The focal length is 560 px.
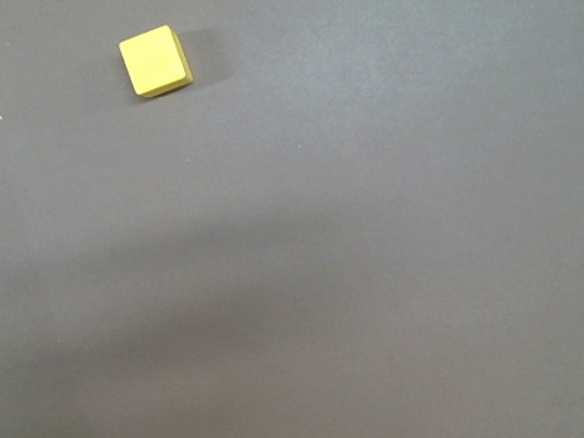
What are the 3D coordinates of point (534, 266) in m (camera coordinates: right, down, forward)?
(0.249, 0.050, 0.596)

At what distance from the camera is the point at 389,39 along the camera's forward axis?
0.563 m

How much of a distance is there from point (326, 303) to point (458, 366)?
159mm

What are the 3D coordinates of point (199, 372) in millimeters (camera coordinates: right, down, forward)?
(-103, 170, 608)

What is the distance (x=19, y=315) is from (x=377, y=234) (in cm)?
40.1

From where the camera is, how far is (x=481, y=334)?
0.606m

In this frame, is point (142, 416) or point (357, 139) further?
point (142, 416)

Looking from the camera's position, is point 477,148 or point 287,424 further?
point 287,424

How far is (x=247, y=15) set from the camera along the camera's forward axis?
0.557 meters

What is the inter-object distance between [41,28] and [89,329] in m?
0.318

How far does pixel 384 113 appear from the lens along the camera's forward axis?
22.53 inches

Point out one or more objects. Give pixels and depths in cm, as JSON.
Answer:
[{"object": "block", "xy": [155, 60], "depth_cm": 51.9}]

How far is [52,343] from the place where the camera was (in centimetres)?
60.2

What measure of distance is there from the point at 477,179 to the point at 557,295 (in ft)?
0.496

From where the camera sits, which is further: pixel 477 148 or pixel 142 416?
pixel 142 416

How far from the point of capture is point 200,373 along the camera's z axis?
0.609m

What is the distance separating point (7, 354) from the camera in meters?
0.603

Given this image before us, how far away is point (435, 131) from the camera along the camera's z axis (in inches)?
22.64
